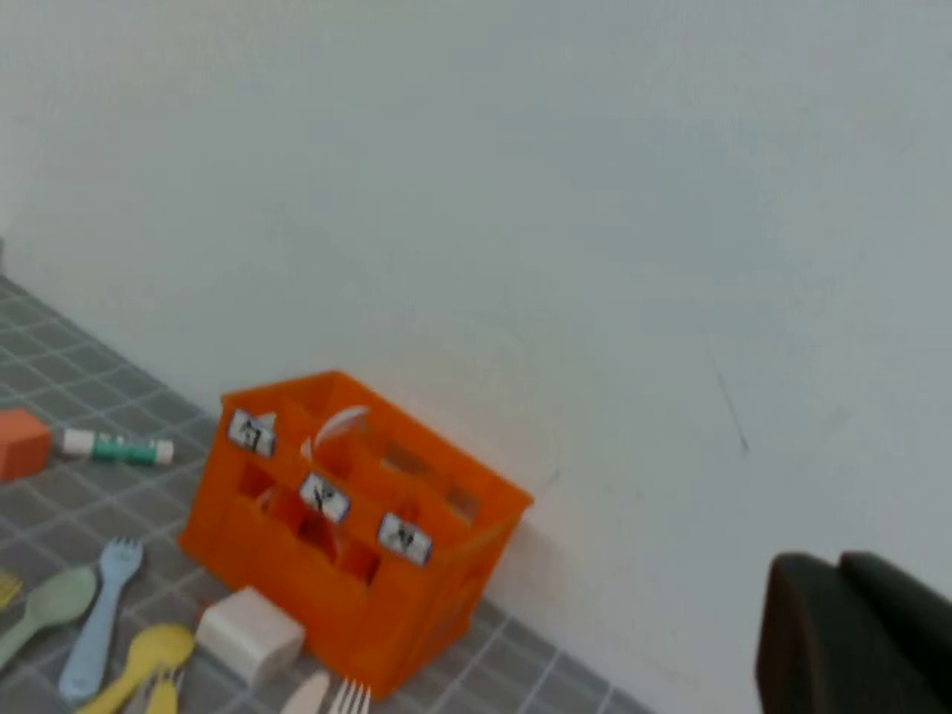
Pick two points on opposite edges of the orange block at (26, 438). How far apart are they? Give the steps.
Physical size ~ 4.5 cm
Edges: (26, 411), (26, 475)
Size in pixels = 475 - 411 = 64 px
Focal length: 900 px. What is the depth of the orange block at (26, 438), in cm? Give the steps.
Depth = focal length * physical size / size in pixels = 900 * 4.5 / 64 = 63.3 cm
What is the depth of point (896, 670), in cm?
8.7
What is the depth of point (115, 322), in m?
0.87
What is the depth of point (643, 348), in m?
0.65
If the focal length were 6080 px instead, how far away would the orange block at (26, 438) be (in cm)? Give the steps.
Depth = focal length * physical size / size in pixels = 6080 * 4.5 / 64 = 427.5 cm
